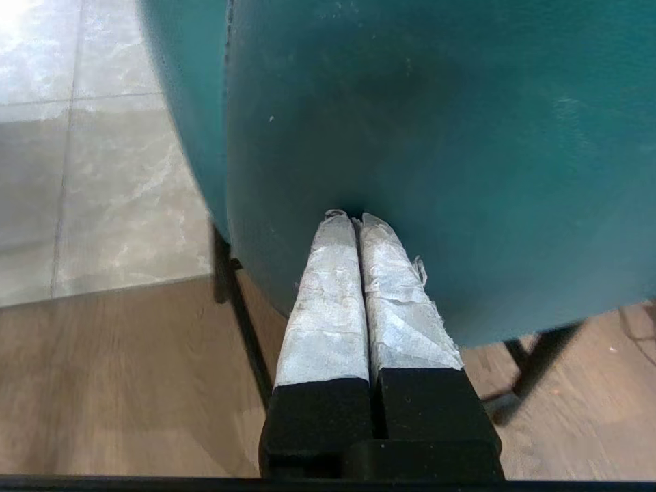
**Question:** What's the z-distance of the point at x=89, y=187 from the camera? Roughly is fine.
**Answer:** Roughly 95 cm from the viewpoint.

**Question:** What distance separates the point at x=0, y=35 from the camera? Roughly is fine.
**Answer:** Depth: 123 cm.

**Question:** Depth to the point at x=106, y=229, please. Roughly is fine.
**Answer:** The depth is 89 cm.

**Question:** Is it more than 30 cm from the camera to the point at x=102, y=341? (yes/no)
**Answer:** yes

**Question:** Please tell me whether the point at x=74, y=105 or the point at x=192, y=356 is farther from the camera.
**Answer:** The point at x=74, y=105 is the more distant one.

